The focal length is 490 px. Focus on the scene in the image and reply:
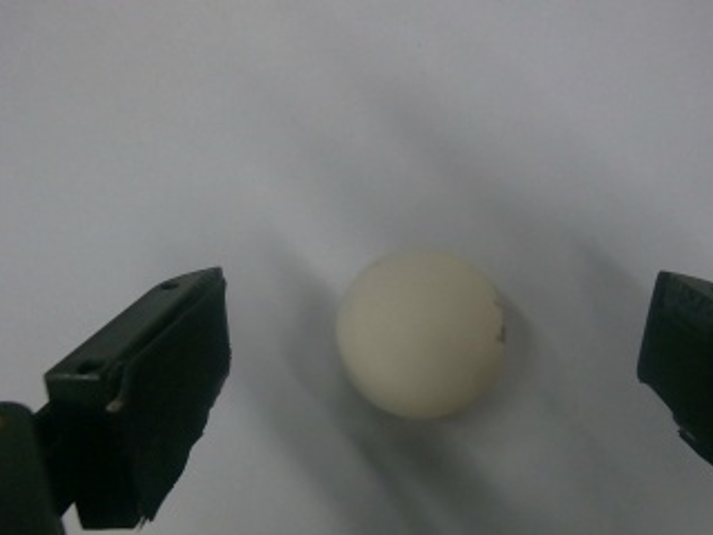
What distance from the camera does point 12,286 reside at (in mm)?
149

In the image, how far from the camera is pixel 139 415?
0.07m

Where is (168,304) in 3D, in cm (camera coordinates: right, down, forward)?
(-2.9, 0.6, 7.8)

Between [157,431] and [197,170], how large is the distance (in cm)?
10.2

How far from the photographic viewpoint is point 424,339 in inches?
4.08

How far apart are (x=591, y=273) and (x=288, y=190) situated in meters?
0.10

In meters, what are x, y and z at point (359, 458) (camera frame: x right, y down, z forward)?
(0.001, 0.052, 0.131)

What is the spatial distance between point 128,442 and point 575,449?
0.372ft

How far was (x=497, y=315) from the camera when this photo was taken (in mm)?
107

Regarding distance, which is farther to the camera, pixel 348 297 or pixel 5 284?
pixel 5 284

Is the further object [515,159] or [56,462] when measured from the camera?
[515,159]

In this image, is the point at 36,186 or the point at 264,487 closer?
the point at 264,487

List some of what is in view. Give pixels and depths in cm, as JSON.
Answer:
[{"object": "ball", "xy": [422, 333], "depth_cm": 10.4}]

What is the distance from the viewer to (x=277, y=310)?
0.14 meters

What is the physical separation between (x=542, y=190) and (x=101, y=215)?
0.14m

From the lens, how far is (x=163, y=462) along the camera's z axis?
0.237ft

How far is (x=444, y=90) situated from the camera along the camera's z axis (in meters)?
0.16

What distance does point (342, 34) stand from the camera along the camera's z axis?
0.16 meters
